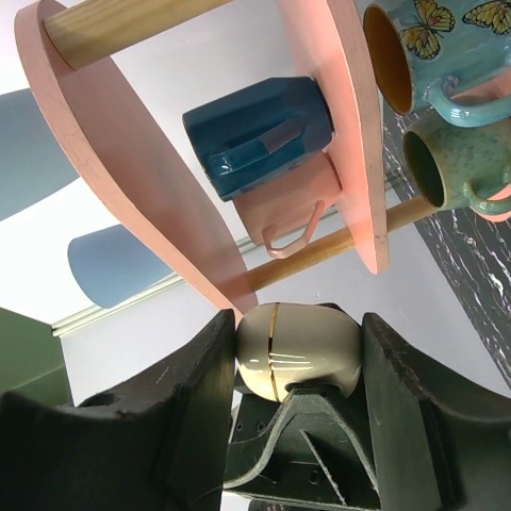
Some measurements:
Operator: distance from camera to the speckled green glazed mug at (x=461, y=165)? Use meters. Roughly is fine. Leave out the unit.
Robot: 0.38
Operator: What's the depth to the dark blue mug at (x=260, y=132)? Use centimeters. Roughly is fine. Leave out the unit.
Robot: 33
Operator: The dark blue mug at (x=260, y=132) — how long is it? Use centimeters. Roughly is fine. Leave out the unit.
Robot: 11
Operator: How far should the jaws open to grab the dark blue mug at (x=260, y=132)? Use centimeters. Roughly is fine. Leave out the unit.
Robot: 7
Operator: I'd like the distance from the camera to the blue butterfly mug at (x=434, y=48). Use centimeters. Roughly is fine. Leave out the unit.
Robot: 28
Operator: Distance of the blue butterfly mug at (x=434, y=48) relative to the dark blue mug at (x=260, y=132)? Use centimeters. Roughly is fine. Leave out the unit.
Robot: 14
